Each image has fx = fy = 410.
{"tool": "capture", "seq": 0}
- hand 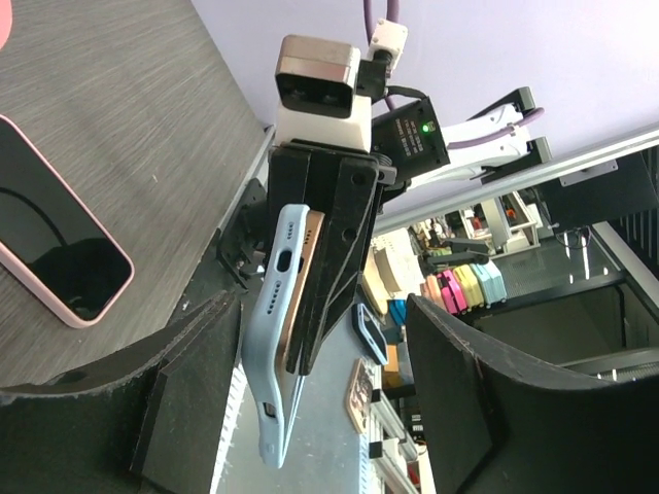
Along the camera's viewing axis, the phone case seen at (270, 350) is 141mm out.
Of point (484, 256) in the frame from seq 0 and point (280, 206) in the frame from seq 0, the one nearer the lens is point (280, 206) in the frame from seq 0.
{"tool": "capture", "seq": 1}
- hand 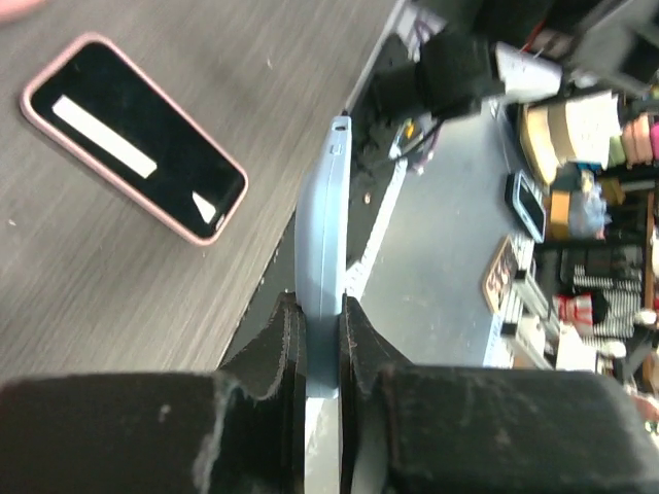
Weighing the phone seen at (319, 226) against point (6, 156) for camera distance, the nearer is the phone seen at (319, 226).
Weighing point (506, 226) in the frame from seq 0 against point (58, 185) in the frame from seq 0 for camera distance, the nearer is point (58, 185) in the frame from seq 0.
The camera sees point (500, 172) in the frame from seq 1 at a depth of 766mm.
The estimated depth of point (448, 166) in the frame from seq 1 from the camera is 619mm.
